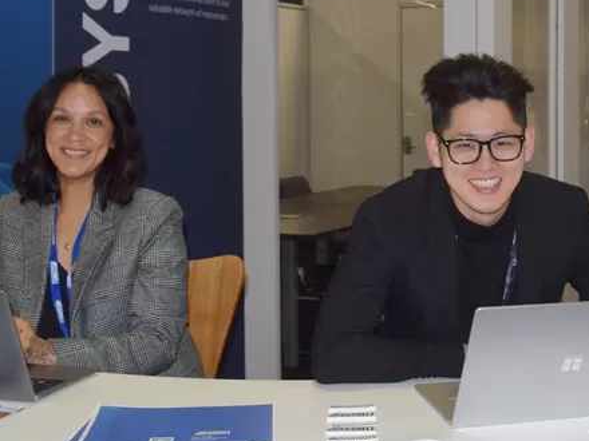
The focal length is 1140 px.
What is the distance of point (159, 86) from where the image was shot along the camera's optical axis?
4.09 m

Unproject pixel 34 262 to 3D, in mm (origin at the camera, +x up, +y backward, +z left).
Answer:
(-108, -2913, 666)

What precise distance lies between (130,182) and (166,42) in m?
1.28

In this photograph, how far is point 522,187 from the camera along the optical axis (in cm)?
268

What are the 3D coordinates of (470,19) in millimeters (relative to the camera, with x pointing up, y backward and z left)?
(805, -4584, -703)

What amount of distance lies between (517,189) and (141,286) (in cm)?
94

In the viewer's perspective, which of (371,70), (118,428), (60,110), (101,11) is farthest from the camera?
(371,70)

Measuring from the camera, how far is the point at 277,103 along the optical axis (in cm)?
479

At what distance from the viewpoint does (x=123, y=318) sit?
2857 mm

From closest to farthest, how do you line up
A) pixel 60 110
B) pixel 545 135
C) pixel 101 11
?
pixel 60 110 < pixel 101 11 < pixel 545 135

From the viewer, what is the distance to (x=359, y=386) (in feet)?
7.36

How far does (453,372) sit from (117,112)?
125 cm

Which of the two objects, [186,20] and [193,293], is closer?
[193,293]

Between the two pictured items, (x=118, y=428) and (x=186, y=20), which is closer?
(x=118, y=428)

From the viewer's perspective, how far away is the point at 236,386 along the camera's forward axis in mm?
2240

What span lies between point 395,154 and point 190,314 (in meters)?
1.74

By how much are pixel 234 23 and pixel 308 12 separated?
0.31m

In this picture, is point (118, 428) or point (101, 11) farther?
point (101, 11)

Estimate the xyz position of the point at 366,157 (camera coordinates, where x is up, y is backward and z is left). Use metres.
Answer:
(0.26, -4.71, -0.29)

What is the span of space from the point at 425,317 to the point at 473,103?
492mm

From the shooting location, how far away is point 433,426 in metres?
1.93

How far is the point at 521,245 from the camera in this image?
103 inches

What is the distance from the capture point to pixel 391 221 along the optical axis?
8.46 ft
